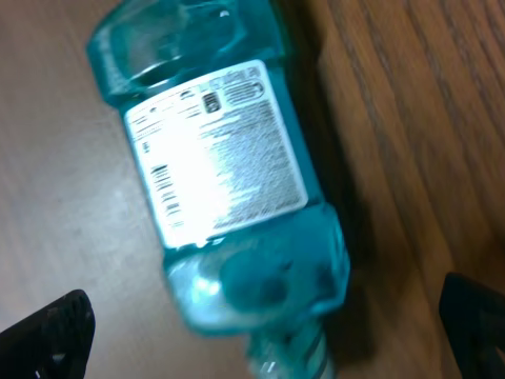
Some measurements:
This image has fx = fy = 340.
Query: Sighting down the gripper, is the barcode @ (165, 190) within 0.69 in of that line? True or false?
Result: False.
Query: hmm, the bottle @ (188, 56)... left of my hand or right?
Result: Left.
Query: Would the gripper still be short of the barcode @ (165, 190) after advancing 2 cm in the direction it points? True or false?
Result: True.
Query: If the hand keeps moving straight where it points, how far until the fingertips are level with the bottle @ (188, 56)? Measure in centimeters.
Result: 6.0 cm.
